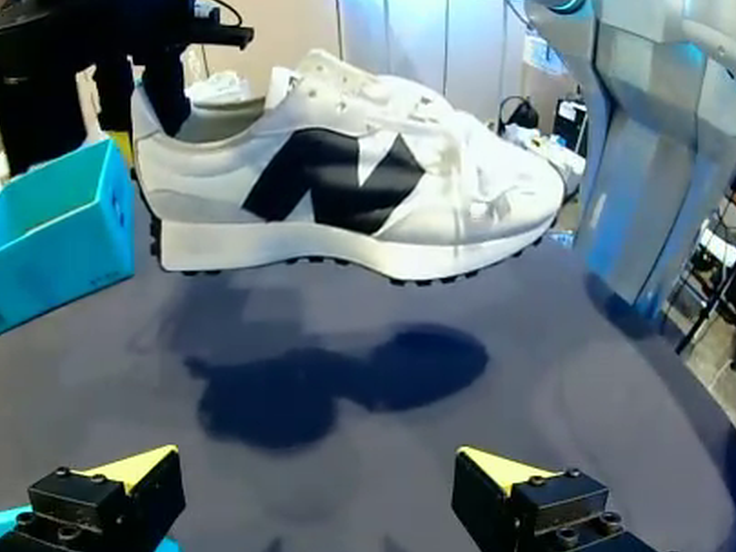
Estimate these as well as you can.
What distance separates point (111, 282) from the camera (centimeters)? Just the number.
49.7
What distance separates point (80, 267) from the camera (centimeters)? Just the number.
45.2
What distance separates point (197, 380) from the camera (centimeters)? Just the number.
38.2
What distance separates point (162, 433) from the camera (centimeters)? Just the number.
32.9
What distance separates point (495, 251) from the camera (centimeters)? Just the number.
22.3
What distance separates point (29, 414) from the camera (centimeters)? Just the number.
31.7
